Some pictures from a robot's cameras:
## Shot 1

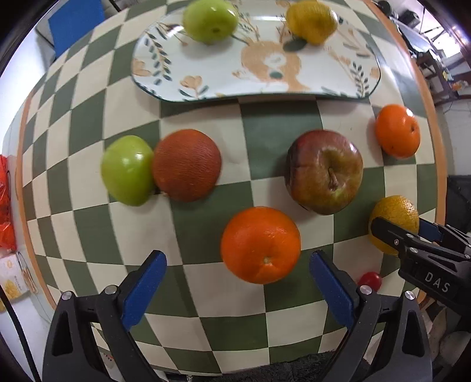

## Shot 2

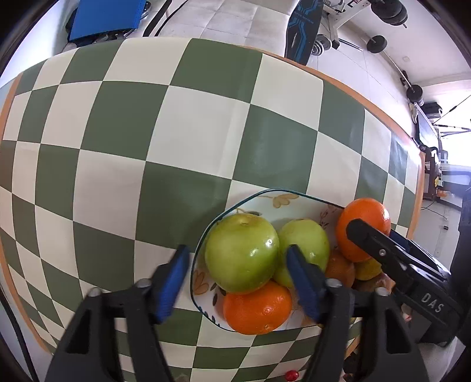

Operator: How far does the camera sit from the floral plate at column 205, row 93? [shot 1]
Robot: ~131 millimetres
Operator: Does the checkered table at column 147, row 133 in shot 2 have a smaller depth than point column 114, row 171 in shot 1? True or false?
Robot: false
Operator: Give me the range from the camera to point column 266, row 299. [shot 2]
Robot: ~126 millimetres
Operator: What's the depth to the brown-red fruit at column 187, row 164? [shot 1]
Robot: ~111 millimetres
